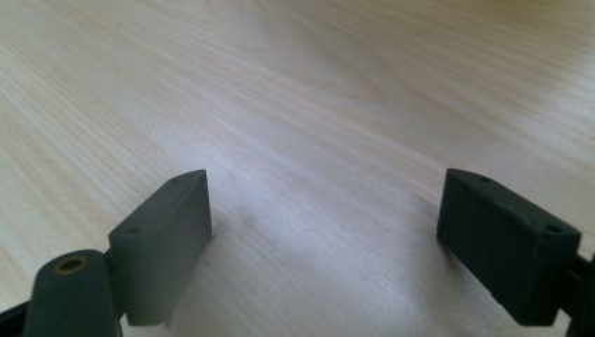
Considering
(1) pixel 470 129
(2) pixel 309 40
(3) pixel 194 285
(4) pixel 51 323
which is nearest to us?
(4) pixel 51 323

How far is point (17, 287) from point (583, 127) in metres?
0.211

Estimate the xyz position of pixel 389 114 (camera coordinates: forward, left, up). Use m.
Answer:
(0.127, -0.039, 0.022)

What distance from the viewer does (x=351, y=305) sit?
0.092 meters

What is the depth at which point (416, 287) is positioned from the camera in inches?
3.72

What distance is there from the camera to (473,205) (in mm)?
77

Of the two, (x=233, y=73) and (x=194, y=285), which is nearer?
(x=194, y=285)

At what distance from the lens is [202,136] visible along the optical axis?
0.403 ft

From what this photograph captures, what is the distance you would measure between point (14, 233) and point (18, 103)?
0.063 metres

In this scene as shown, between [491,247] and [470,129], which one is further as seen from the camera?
[470,129]

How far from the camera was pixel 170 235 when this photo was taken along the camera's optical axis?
6.3 centimetres

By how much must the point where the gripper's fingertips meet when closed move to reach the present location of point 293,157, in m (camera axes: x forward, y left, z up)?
(0.005, 0.010, 0.010)

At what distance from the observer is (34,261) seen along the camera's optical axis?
3.91 inches

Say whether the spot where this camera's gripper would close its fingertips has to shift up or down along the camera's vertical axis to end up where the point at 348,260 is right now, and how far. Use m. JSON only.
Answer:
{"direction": "down", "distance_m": 0.023}

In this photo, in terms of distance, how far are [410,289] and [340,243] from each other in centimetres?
2.5

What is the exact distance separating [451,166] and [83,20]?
19.3 cm

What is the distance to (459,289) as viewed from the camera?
0.309 feet

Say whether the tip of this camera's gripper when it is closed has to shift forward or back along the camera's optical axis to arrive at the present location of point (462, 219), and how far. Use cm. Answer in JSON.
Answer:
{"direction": "back", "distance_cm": 3.1}

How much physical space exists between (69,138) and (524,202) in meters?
0.156

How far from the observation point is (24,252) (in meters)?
0.101

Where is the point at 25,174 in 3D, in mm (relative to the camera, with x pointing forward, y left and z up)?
(115, 103, -3)

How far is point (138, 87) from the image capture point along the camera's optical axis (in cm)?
13.6

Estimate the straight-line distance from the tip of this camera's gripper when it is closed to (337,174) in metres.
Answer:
0.008

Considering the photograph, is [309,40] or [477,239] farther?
[309,40]

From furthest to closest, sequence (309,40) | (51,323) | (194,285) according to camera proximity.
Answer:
(309,40), (194,285), (51,323)

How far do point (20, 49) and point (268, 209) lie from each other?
0.495 ft

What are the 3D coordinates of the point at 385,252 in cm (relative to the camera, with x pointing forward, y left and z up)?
(10.0, -2.9, -2.8)
